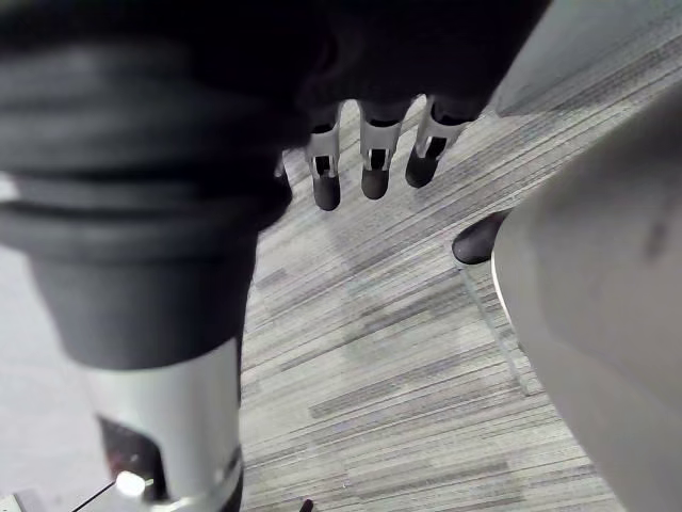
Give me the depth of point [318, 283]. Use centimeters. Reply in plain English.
The distance from the camera to point [318, 283] is 72.3 centimeters.
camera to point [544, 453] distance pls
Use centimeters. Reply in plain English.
The depth of point [544, 453] is 58.3 centimeters.
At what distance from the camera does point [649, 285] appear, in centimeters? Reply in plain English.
Looking through the camera, point [649, 285] is about 10.9 centimeters away.
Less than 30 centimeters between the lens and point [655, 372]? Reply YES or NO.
YES
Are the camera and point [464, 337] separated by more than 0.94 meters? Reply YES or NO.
NO
